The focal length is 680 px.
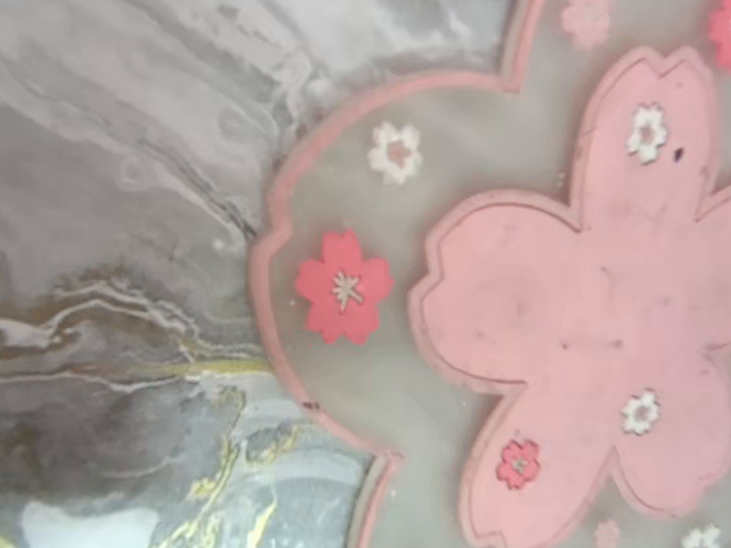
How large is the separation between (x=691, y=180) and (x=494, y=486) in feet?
0.234

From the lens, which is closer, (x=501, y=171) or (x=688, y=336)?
(x=501, y=171)

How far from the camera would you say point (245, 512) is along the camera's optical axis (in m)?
0.120

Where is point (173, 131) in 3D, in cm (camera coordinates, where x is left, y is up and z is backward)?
(2.9, 2.0, -10.0)

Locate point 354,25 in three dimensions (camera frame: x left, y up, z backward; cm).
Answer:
(0.2, 3.7, -10.8)

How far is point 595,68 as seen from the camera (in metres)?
0.128

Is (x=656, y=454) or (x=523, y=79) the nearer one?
(x=523, y=79)

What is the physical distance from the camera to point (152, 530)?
113 mm

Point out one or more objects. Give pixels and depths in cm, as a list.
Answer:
- pink flower coaster (579,290): 13.9 cm

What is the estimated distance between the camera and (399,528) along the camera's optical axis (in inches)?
5.30

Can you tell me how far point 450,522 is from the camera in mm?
140

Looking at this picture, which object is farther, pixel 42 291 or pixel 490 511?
pixel 490 511

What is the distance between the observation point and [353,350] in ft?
0.390

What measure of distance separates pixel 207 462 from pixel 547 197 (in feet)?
0.251

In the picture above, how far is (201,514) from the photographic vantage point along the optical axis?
0.117 metres

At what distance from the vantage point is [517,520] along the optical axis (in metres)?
0.147

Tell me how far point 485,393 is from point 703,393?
0.059 m

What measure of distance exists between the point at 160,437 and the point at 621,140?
10.0cm
